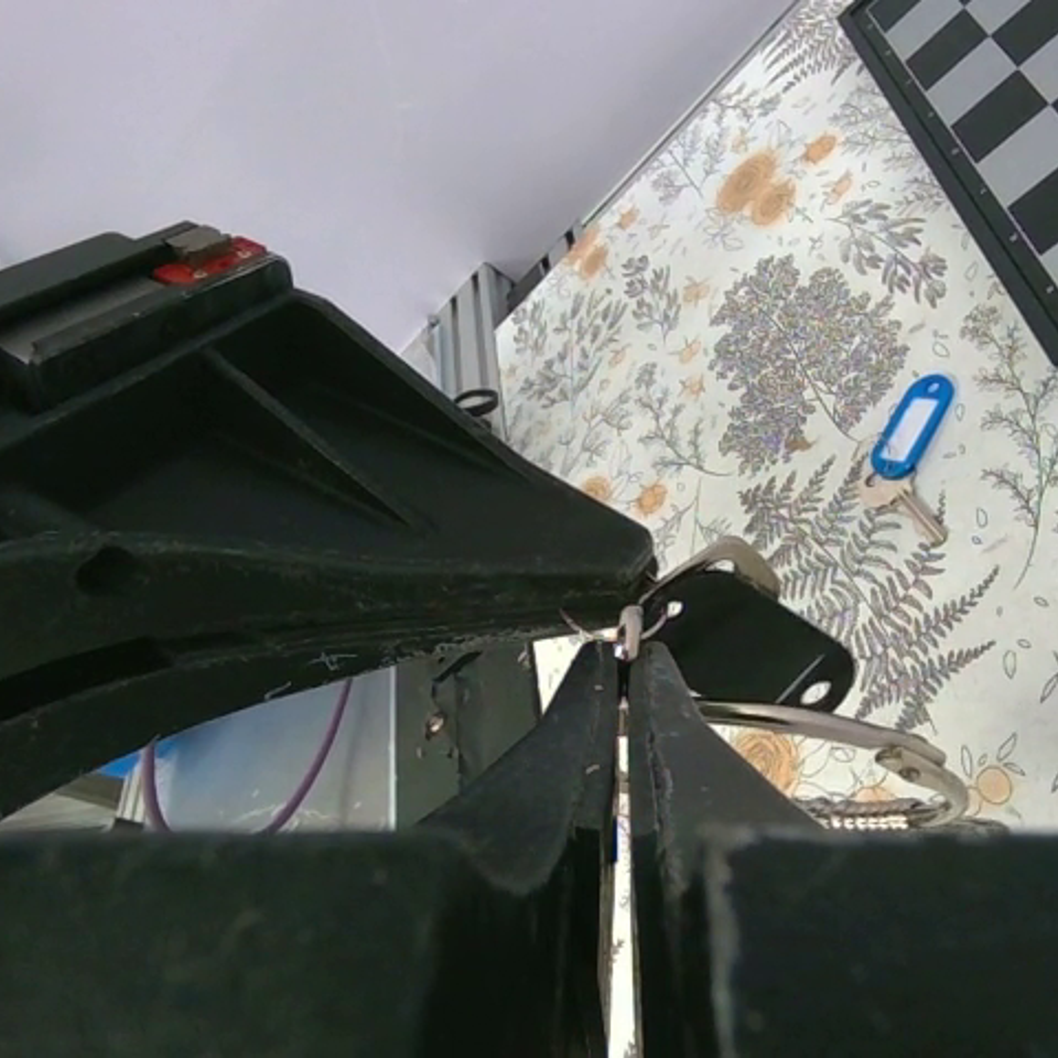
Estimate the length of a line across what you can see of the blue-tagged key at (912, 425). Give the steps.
True span ≈ 4.8 cm
Edge pixels: (884, 476), (940, 376)
Span in pixels = √((940 - 884)² + (476 - 376)²) = 115 px
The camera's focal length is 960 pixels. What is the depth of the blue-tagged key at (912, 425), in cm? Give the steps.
Depth = focal length · true span / span in pixels = 960 · 4.8 / 115 = 40.1 cm
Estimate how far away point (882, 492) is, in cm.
39.1
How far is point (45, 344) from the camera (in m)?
0.14
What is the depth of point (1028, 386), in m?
0.36
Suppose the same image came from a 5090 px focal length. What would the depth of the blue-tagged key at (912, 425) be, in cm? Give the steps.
Depth = focal length · true span / span in pixels = 5090 · 4.8 / 115 = 212.5 cm
